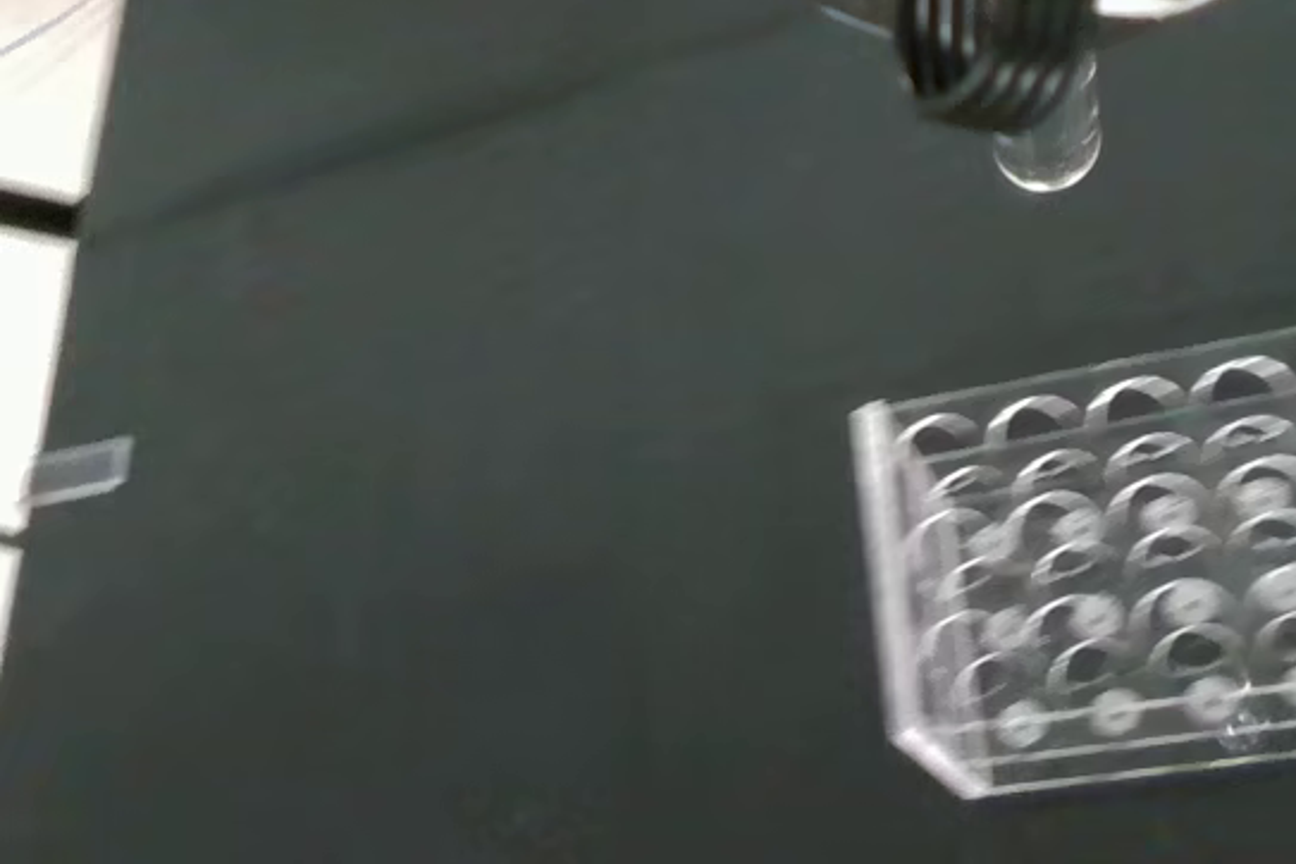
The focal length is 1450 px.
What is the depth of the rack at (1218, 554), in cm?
38.0
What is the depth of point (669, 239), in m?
0.486
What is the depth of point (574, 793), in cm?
40.8
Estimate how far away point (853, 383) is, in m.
0.439
